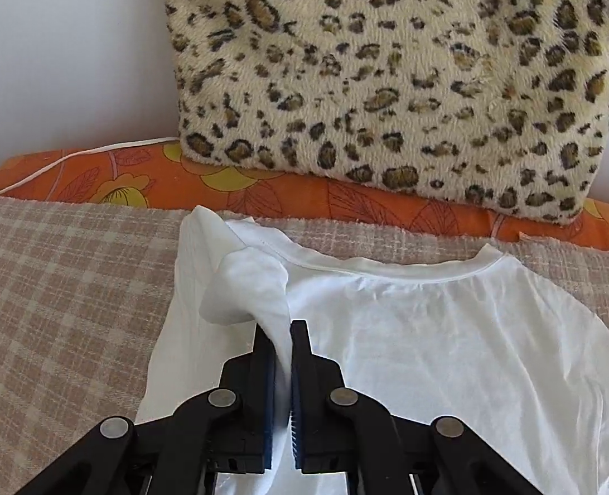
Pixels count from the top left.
Query: Quick one: depth of the leopard-print cushion at pixel (x=401, y=46)?
Result: 0.195 metres
Query: The orange flowered sheet at pixel (x=106, y=174): more than 0.6 metres from the lens or not?
Result: no
Query: The spot at (x=493, y=375) or the spot at (x=286, y=207): which one is nearer the camera?
Result: the spot at (x=493, y=375)
